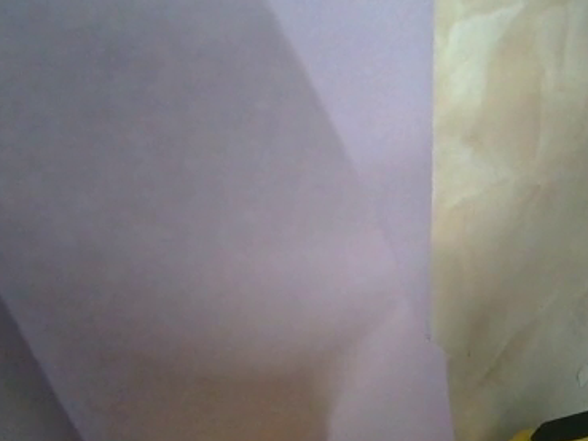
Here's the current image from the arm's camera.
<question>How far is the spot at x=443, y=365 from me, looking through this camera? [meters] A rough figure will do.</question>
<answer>Somewhere near 0.11 meters.</answer>
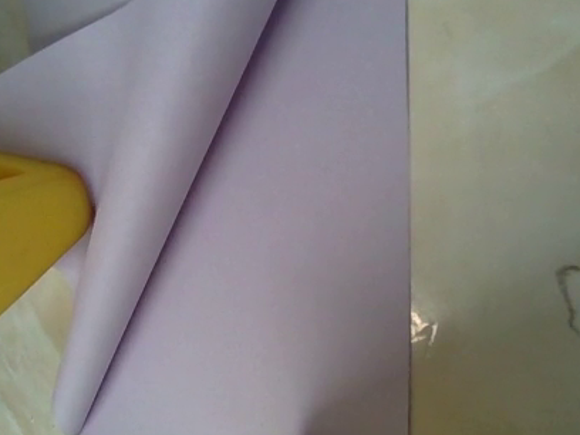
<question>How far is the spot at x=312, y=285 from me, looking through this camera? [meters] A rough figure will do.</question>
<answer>Somewhere near 0.08 meters.</answer>
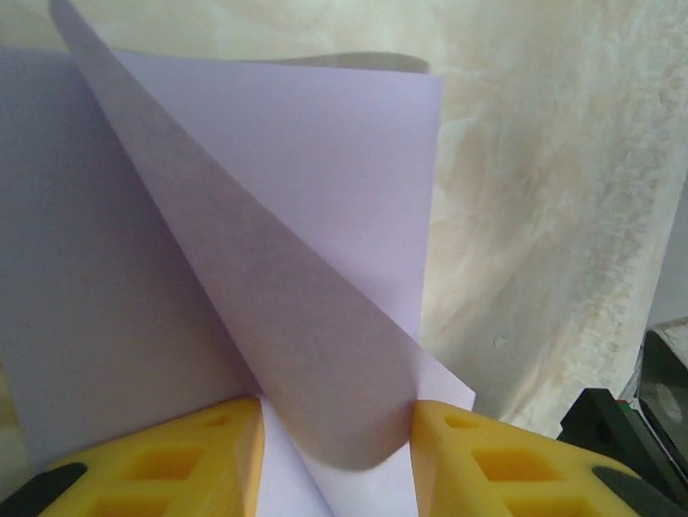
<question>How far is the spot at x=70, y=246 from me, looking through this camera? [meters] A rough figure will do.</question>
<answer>Somewhere near 0.06 meters.</answer>
